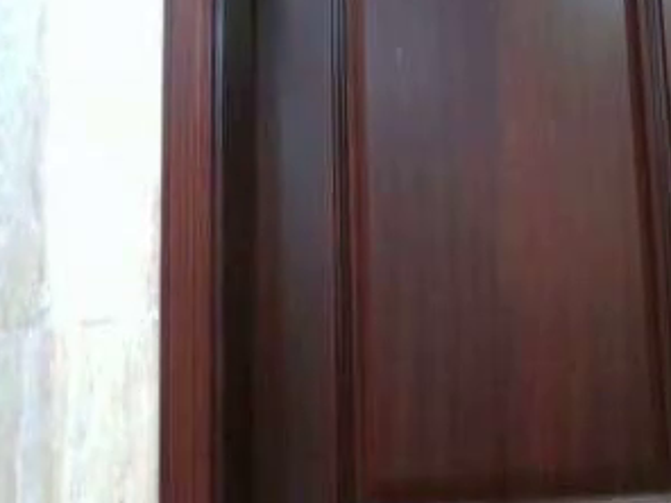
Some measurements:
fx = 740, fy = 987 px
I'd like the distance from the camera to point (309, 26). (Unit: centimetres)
109.0

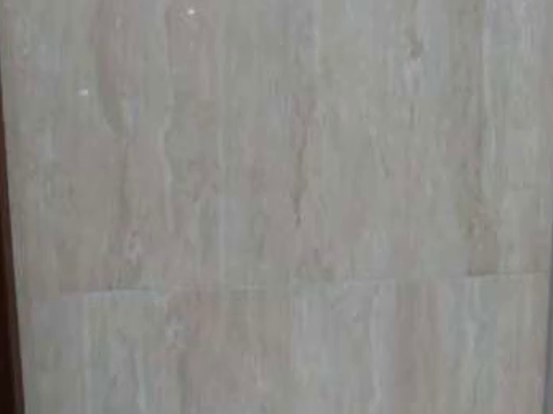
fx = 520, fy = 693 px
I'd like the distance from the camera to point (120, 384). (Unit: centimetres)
49.8

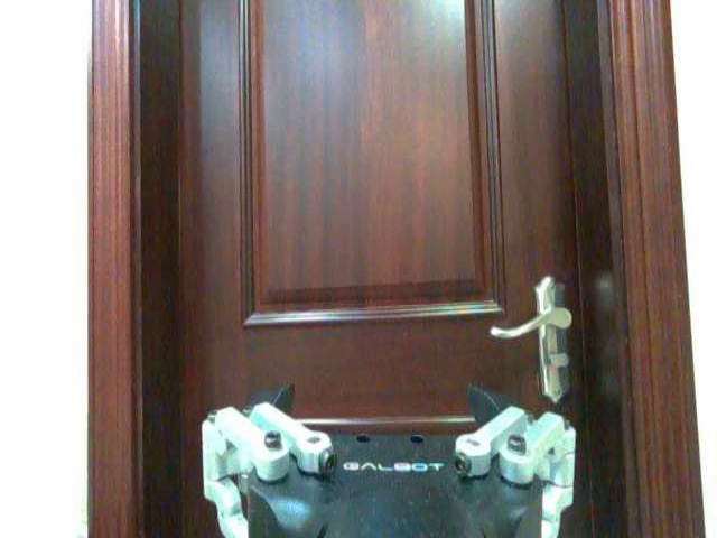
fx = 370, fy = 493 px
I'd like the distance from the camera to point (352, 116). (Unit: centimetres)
64.1

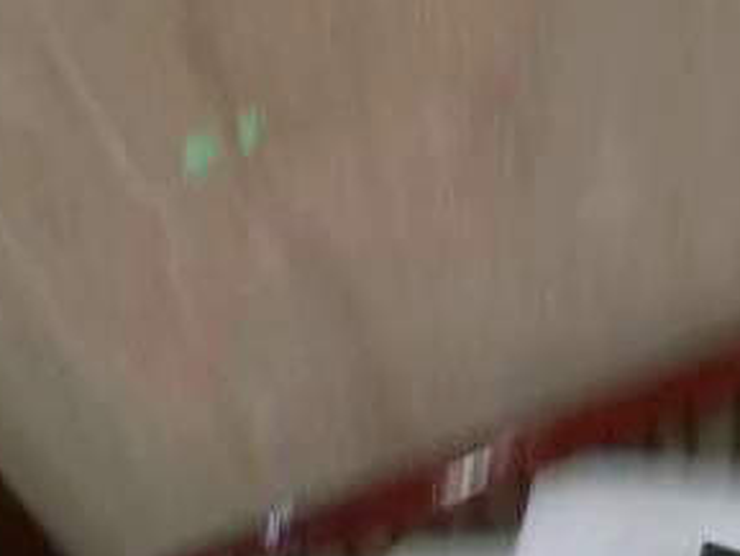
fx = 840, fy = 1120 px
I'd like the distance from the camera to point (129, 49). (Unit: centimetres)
27.6

